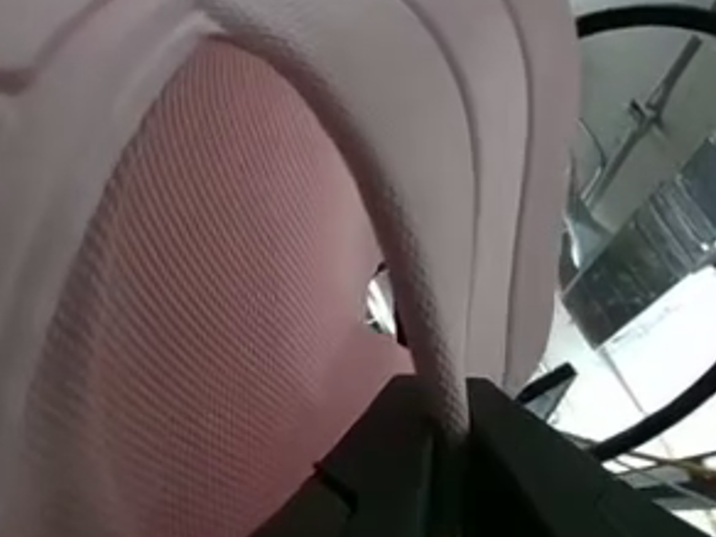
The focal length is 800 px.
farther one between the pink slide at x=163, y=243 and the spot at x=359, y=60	pink slide at x=163, y=243
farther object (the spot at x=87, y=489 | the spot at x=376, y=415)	spot at x=87, y=489
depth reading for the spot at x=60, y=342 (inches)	4.3
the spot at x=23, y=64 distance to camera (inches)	3.3
